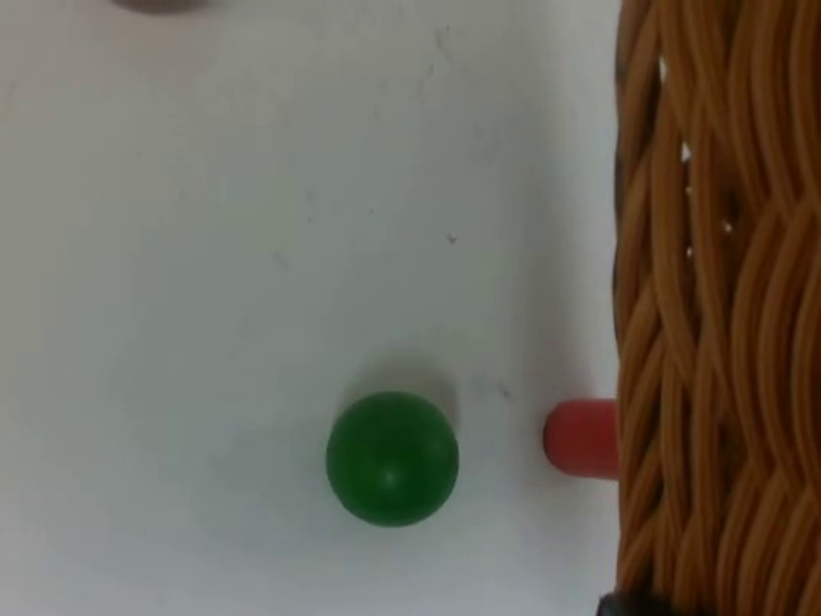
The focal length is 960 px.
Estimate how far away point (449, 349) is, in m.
0.349
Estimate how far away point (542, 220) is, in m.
0.363
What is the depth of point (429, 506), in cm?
30.2
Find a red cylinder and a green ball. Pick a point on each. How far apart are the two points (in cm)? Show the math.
Red cylinder: pixel (581, 440), depth ≈ 33.4 cm
Green ball: pixel (393, 456), depth ≈ 29.8 cm
Difference in the image plane ≈ 6.8 cm
Depth difference = 33.4 - 29.8 = 3.6 cm
Distance = √(difference in the image plane² + depth difference²) = √(6.8² + 3.6²) = 7.7 cm
